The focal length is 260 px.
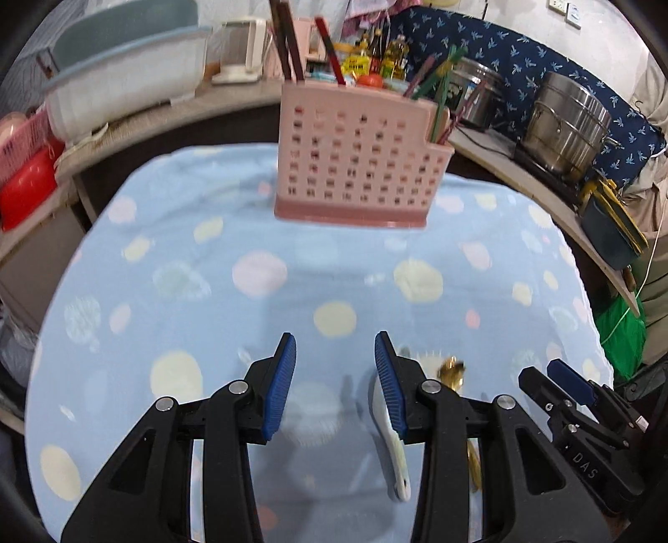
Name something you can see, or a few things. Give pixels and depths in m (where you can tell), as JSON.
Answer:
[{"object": "red bowl", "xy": [25, 192]}, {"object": "blue dotted cloth", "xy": [217, 293], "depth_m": 0.207}, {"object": "gold spoon", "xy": [451, 372], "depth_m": 0.184}, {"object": "white spoon", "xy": [399, 465], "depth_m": 0.137}, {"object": "pink perforated utensil holder", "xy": [359, 167], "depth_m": 0.239}]

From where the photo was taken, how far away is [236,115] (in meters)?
0.451

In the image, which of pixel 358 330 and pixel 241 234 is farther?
pixel 241 234

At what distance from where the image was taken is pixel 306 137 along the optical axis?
0.214m

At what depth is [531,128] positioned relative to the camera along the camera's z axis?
535 mm

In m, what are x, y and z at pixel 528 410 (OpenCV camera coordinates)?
(0.188, 0.135, 0.168)

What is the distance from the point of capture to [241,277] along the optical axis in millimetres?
222

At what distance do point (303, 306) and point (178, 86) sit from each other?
0.563 meters

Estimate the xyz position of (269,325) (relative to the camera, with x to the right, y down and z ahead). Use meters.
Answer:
(-0.052, 0.043, 0.199)

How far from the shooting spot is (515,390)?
0.599 feet

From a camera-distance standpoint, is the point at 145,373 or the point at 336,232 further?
the point at 336,232

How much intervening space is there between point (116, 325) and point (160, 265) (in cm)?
7.6

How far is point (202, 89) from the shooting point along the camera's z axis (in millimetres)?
507

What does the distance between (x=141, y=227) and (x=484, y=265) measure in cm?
41.4

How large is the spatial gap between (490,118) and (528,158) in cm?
27.4

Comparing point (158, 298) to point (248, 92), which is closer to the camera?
point (158, 298)

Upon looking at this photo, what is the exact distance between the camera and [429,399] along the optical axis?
6.9cm

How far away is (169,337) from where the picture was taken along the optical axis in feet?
0.569
